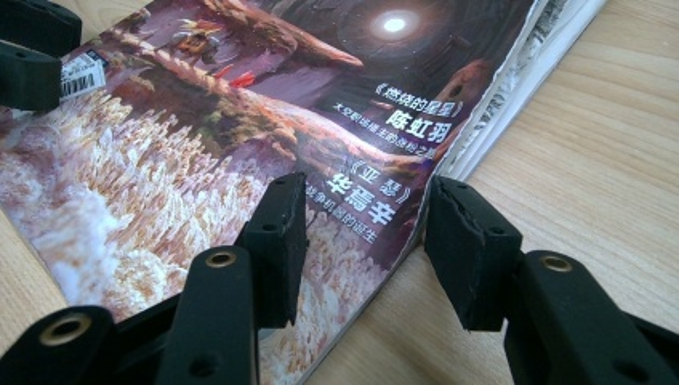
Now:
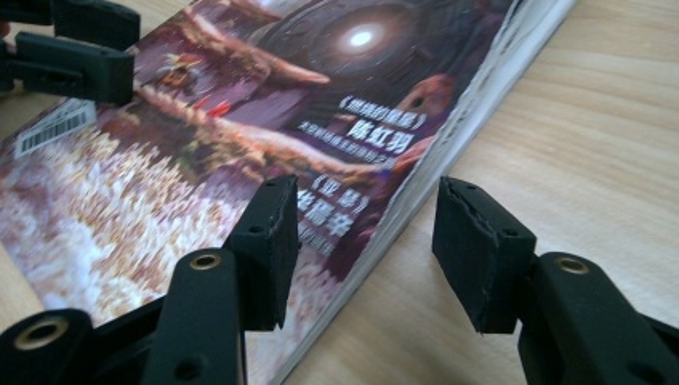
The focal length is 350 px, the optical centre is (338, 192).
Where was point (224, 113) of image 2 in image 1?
[249, 84]
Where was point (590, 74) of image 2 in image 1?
[612, 68]
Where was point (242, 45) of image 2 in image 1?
[265, 16]
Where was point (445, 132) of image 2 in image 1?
[478, 114]
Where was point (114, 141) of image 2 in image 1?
[127, 107]
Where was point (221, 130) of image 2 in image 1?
[247, 102]
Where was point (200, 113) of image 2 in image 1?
[222, 82]
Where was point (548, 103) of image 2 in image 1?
[572, 93]
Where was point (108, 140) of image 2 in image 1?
[120, 105]
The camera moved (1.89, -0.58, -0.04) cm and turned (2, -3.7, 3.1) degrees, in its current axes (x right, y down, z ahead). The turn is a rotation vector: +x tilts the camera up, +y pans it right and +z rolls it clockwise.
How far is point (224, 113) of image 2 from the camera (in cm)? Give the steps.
Same point in image 1: (249, 84)
Lens distortion: small
Corrected for the turn = (249, 84) rotated by (-2, 3.7, -3.1) degrees = (268, 103)
Parallax in x = 268 − 224 = 44 px
Pixels from centre = 268 − 338 = -70 px
Depth = (focal length × move right − pixels from centre × move ahead) ÷ parallax = (350 × 1.89 − (-70) × (-0.04)) ÷ 44 = (661.5 − 2.8) ÷ 44 = 658.7 ÷ 44 = 15.0 cm
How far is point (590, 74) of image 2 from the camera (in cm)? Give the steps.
Same point in image 1: (612, 68)
Lens distortion: small
Corrected for the turn = (612, 68) rotated by (-2, 3.7, -3.1) degrees = (639, 60)
Parallax in x = 639 − 590 = 49 px
Pixels from centre = 639 − 338 = 301 px
Depth = (focal length × move right − pixels from centre × move ahead) ÷ parallax = (350 × 1.89 − 301 × (-0.04)) ÷ 49 = (661.5 − (-12.04)) ÷ 49 = 673.54 ÷ 49 = 13.7 cm
